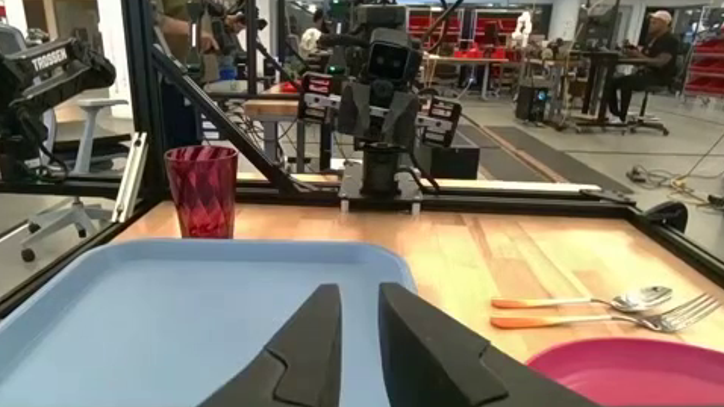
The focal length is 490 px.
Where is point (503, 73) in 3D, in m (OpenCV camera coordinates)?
(1.501, -1.389, 5.471)

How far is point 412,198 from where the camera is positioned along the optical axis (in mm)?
796

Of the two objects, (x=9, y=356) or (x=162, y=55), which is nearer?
(x=9, y=356)

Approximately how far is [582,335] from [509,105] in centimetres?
529.6

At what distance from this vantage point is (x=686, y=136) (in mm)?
5080

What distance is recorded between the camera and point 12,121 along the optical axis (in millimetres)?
803

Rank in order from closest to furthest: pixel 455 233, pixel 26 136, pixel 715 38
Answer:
pixel 455 233
pixel 26 136
pixel 715 38

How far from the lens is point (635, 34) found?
5215 millimetres

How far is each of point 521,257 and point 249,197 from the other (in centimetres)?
43.8

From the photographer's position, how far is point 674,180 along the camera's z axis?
3.932 m

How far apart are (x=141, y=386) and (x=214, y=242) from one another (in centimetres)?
23.5

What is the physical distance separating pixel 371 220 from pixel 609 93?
533.9 centimetres

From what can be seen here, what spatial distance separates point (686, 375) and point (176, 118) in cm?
79.0

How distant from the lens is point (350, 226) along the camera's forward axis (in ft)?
2.355

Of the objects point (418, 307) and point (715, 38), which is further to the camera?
point (715, 38)

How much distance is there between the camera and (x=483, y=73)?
5.447 m

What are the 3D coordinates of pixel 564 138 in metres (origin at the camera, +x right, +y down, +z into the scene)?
(1.923, -0.616, 4.903)

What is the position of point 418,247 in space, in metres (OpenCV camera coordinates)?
(0.073, 0.059, 0.652)

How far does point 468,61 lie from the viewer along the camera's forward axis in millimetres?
5379

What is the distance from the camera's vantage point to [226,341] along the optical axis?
0.413 m

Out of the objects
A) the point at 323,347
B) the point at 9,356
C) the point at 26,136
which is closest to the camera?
the point at 323,347

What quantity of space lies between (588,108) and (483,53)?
1.226 metres

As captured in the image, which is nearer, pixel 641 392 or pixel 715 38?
pixel 641 392
